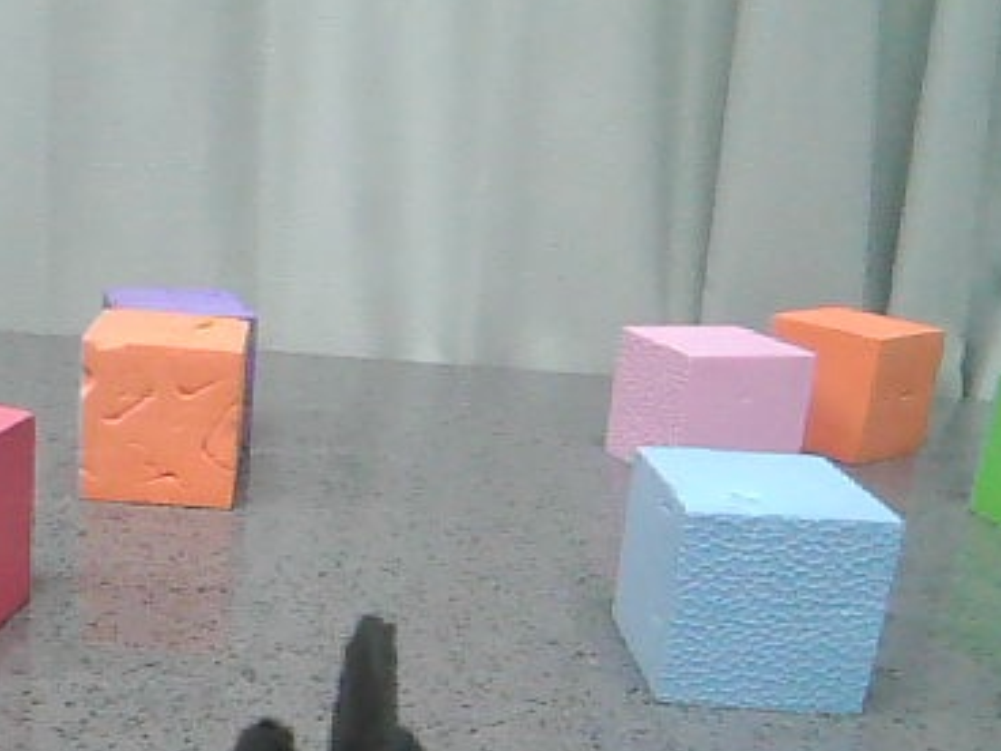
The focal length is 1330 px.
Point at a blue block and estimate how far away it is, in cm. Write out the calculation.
Location: (760, 556)
Opposite edges: (621, 568), (892, 591)
Size in pixels = sqrt((892 - 621)^2 + (591 - 568)^2) = 272 px
True size ≈ 8.0 cm
Distance from the camera = focal length * true size / size in pixels = 1330 * 8.0 / 272 = 39.1 cm
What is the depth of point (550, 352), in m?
0.79
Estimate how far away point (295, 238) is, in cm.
77.4
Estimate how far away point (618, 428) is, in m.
0.62
